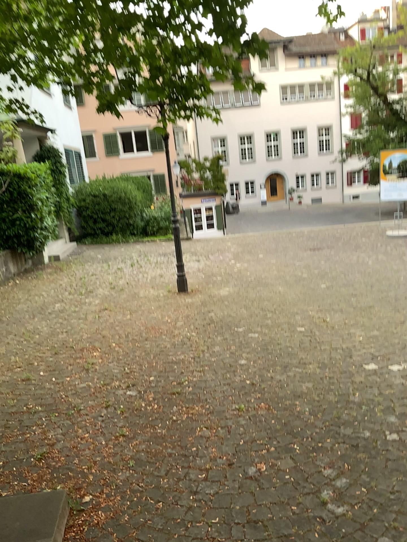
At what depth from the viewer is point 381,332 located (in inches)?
179

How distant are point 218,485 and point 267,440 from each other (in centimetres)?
50

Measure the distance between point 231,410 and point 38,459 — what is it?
1.30 m

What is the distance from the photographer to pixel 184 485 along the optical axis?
2.42 metres

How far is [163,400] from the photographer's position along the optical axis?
3465mm

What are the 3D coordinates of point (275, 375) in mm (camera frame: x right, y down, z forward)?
(592, 876, 3754)

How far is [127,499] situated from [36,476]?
0.65m

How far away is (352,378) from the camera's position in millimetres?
3521

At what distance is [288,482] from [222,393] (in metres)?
1.18

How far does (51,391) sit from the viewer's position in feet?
12.5

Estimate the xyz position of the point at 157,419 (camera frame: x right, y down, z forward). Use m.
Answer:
(-0.33, 1.05, 3.17)

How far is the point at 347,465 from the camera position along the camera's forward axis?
245 centimetres

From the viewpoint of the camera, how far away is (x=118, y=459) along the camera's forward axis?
8.90 feet

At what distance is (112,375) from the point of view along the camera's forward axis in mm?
4059

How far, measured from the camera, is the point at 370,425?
111 inches

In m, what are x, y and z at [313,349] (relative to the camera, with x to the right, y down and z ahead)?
(1.03, 0.76, 4.26)
